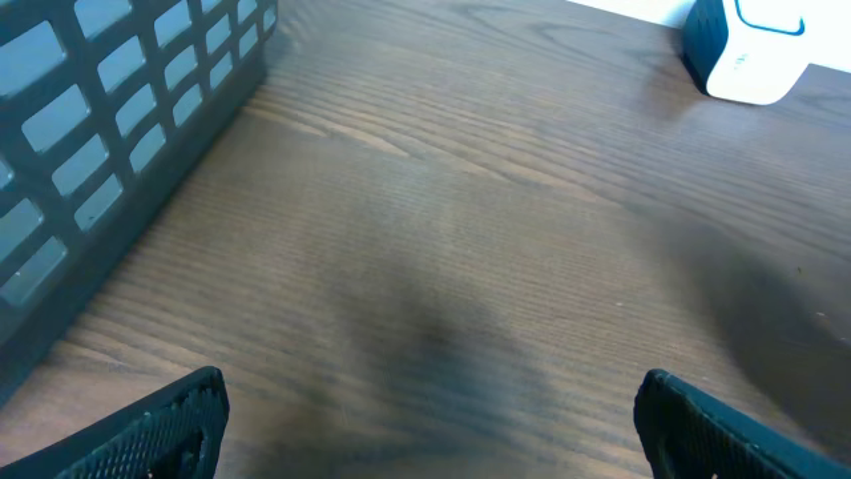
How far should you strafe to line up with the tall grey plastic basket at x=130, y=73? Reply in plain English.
Lining my fingers up with the tall grey plastic basket at x=130, y=73 takes a sideways move of 11.9 cm left.
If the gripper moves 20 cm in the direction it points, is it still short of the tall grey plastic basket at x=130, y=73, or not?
no
